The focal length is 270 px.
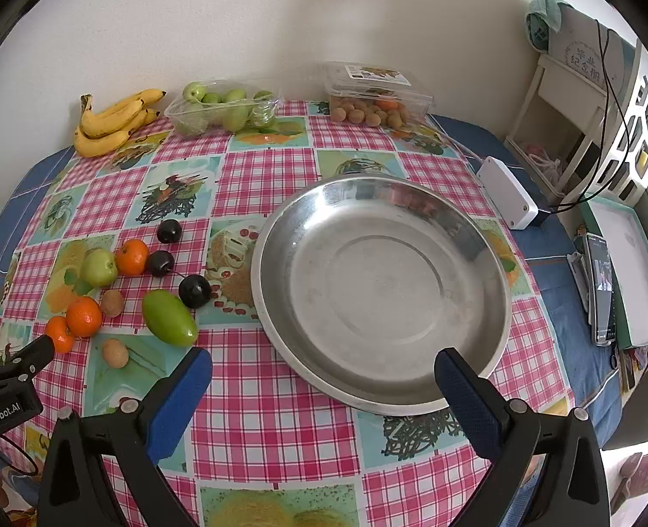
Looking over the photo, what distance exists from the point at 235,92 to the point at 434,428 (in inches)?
20.90

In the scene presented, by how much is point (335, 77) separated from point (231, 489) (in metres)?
0.502

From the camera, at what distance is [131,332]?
0.600 ft

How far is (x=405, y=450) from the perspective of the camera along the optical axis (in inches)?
5.98

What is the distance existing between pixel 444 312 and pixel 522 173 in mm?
413

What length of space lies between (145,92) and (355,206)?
0.463m

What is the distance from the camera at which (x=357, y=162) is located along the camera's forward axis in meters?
0.329

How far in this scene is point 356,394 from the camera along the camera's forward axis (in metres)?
0.152

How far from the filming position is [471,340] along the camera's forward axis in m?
0.200

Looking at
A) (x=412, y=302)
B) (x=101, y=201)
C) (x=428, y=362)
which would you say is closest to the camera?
(x=428, y=362)

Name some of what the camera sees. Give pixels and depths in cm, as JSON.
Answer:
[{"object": "metal bowl", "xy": [474, 232], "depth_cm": 24.2}]

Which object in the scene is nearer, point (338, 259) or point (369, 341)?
point (369, 341)

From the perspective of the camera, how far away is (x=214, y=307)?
20.7 centimetres

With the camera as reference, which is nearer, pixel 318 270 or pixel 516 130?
pixel 318 270

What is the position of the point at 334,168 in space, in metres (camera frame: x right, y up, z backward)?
(0.014, 0.119, -0.317)

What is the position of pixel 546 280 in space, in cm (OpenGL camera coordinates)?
(28.9, -1.9, -25.4)

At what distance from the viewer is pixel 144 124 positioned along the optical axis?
0.381 meters

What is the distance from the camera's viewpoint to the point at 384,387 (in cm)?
17.6
